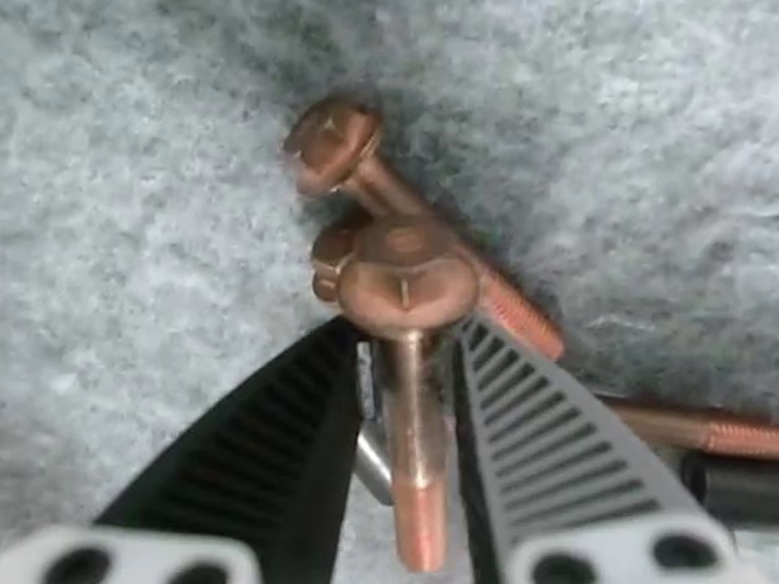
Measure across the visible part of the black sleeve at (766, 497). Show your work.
Actual size: about 1.7 cm
Opposite edges: (764, 532), (770, 460)
Size in the image = sqrt((770 - 764)^2 + (532 - 460)^2) = 72 px
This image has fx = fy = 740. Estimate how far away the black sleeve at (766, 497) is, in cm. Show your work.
Distance from the camera = focal length * actual size / size in the image = 740 * 1.7 / 72 = 17.5 cm
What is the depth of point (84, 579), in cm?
7.2
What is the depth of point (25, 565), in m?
0.072
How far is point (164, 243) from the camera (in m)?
0.162
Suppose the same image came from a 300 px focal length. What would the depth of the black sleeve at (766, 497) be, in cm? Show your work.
Distance from the camera = focal length * actual size / size in the image = 300 * 1.7 / 72 = 7.1 cm
